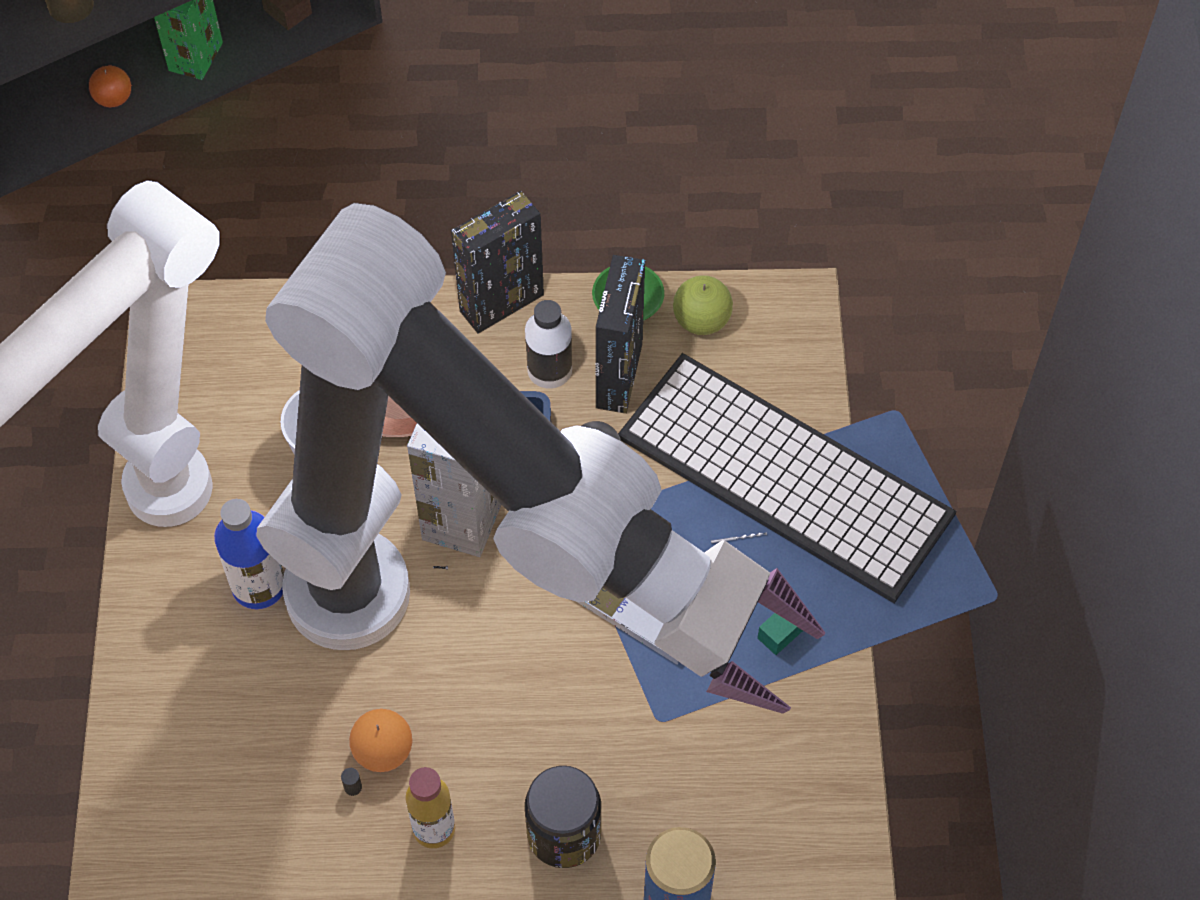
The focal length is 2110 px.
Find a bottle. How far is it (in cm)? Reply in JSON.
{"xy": [430, 808], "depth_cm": 203.6}
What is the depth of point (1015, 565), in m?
2.842
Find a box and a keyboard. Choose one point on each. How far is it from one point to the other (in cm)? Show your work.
Box: at (498, 261), depth ≈ 233.3 cm
Keyboard: at (788, 477), depth ≈ 231.3 cm
Gap across the image ≈ 39.7 cm
Depth gap = 233.3 − 231.3 = 2.0 cm
Straight-line distance = √(gap across the image² + depth gap²) = √(39.7² + 2.0²) = 39.8 cm
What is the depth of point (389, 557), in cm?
224.5
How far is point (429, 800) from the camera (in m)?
2.023
